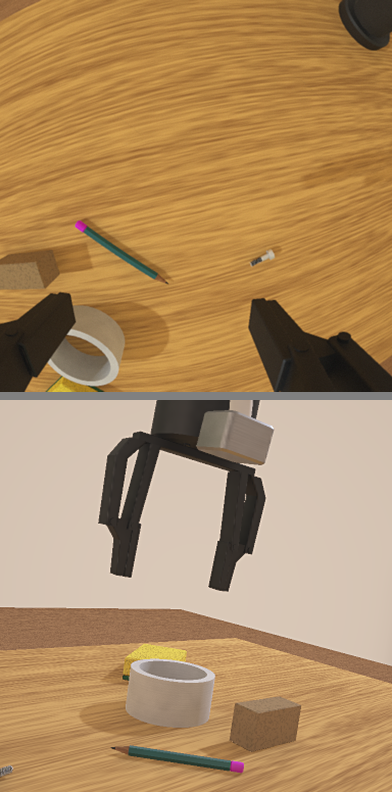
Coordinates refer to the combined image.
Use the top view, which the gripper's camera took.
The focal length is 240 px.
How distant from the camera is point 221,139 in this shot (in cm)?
23.8

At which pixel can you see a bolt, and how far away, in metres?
[263, 257], 0.250 metres

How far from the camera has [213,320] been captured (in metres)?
0.263

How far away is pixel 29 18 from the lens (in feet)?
0.641

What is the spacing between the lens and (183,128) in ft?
0.765

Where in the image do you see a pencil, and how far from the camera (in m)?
[118,252], 0.234 m

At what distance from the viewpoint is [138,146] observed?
0.759 feet

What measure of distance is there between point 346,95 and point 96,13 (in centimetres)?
31.2

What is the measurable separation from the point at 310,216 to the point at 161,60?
235 millimetres

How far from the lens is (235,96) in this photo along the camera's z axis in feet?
0.768

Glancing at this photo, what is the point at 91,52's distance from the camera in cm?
21.3

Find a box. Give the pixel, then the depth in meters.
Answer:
[25,270], 0.196 meters

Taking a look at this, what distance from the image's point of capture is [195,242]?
249 mm

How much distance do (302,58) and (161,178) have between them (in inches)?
8.39

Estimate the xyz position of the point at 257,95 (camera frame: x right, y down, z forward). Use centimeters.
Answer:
(6.5, -10.6, 23.6)

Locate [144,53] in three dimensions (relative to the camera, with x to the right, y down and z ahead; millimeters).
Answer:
(-53, -148, 219)

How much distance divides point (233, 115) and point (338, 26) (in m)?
0.213
